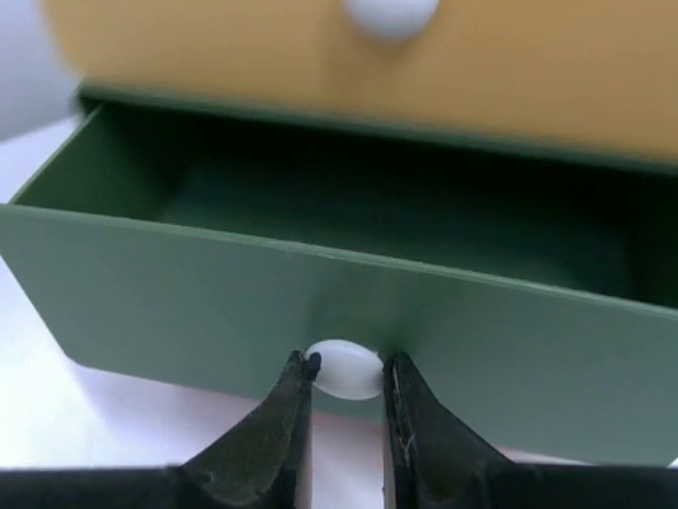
- In three-dimensional space, how far apart are the green drawer at (242, 287) and the white knob at (345, 369)? (in centimeters) Roughly is fine. Digits only.
= 3
